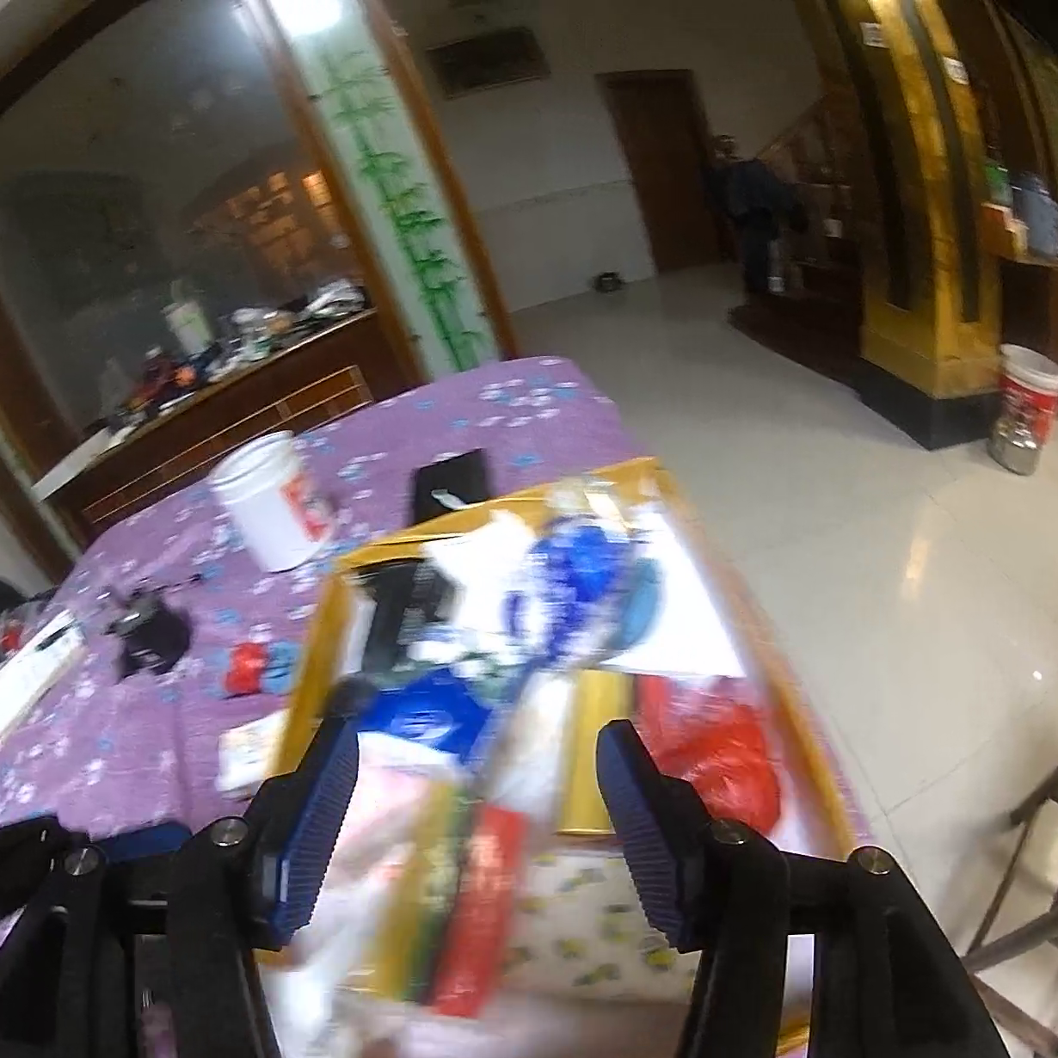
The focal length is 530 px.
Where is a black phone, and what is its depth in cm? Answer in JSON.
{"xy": [450, 482], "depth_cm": 47.5}
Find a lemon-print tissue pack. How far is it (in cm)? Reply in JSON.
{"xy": [587, 938], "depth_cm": 14.6}
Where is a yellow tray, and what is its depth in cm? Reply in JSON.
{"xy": [813, 775], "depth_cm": 14.7}
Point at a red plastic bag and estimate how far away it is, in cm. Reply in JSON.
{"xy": [716, 758], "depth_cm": 16.4}
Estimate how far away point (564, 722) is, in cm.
23.9
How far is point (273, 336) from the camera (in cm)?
117.2
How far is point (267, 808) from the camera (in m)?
0.08
